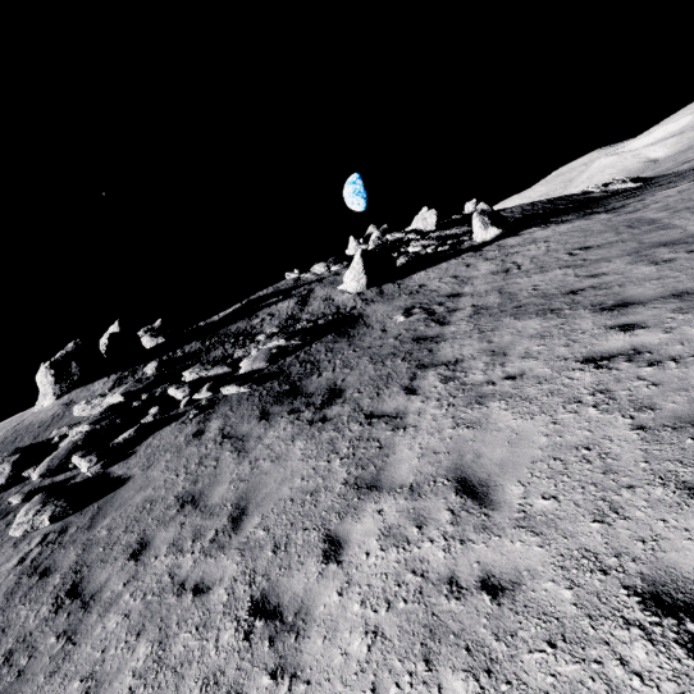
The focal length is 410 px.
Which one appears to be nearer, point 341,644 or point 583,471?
point 341,644

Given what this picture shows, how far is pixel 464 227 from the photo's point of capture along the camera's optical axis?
32.2 metres

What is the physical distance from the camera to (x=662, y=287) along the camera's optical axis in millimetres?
7552

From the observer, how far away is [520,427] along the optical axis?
18.5 ft

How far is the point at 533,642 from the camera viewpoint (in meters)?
3.06

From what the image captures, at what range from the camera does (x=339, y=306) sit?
19.2 metres

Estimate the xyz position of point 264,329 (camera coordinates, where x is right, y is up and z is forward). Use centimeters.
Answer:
(-388, 84, 1961)

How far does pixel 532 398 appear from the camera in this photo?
6.15 metres

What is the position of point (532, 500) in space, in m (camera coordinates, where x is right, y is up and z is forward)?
(1.98, -1.63, 4.31)

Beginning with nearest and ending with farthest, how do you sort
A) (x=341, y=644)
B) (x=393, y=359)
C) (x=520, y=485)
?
1. (x=341, y=644)
2. (x=520, y=485)
3. (x=393, y=359)

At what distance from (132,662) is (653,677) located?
5452 mm

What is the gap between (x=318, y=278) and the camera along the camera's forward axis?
26.4 m

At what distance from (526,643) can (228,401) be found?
10.8m

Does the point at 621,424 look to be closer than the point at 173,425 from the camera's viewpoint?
Yes

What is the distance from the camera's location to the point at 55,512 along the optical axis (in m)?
9.62

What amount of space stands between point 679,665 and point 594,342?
17.0 ft

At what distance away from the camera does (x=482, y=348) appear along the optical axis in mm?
9005

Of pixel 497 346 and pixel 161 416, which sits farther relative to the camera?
pixel 161 416

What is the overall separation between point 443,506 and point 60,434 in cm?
1424

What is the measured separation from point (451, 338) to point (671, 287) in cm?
478

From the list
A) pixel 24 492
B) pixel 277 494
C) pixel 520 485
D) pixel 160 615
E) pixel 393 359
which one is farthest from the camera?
pixel 24 492

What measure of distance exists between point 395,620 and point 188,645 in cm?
267

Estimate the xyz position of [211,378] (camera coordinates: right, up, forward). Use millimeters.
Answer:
(-4978, -1148, 15441)
